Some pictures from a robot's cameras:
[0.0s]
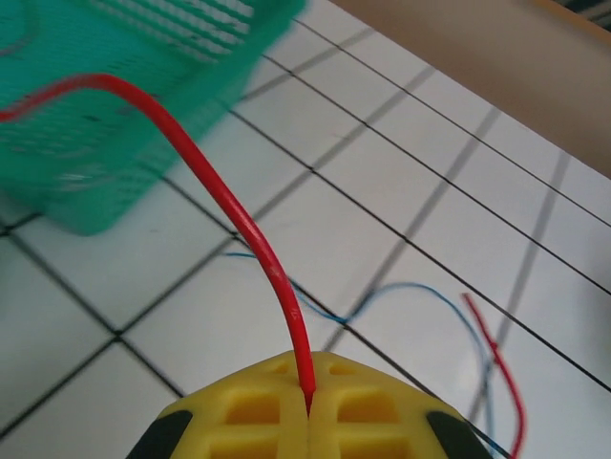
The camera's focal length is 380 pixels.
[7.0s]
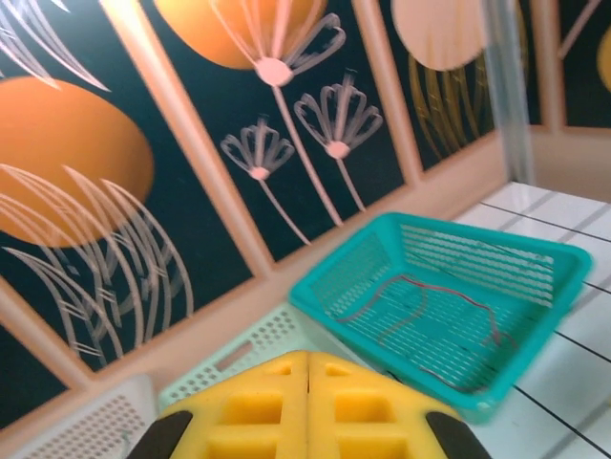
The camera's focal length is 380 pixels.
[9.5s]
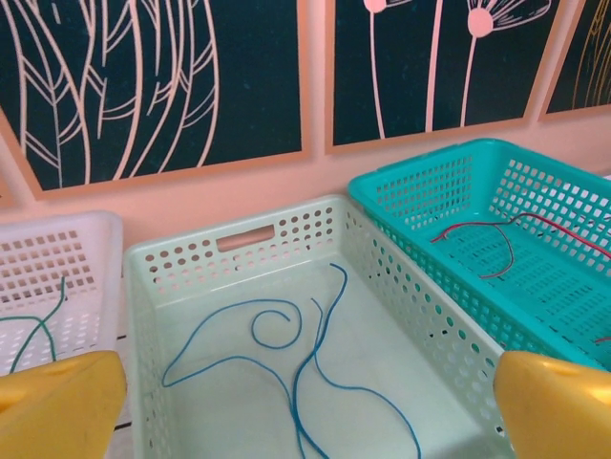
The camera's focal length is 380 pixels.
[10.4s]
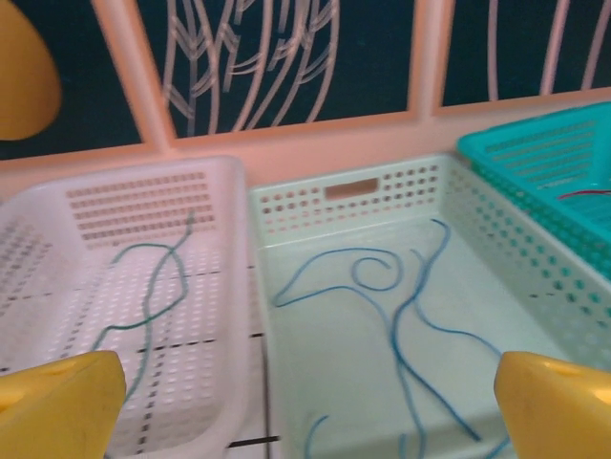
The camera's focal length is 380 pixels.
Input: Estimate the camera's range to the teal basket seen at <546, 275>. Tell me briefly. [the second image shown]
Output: It's about 495 mm away.
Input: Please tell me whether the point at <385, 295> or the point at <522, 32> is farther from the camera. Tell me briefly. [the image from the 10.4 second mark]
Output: Farther: the point at <522, 32>
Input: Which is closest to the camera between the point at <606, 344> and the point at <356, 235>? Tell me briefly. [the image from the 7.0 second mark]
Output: The point at <606, 344> is nearer.
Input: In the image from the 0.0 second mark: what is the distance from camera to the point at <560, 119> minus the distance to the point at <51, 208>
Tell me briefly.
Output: I'd say 275 mm.
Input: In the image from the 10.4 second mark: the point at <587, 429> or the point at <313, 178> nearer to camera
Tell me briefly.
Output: The point at <587, 429>.
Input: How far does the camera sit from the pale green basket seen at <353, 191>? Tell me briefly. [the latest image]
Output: Maybe 453 mm.
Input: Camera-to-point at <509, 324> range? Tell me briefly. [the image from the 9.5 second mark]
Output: Approximately 275 mm.
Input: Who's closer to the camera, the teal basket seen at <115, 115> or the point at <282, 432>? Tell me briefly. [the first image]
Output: The point at <282, 432>, by the look of it.
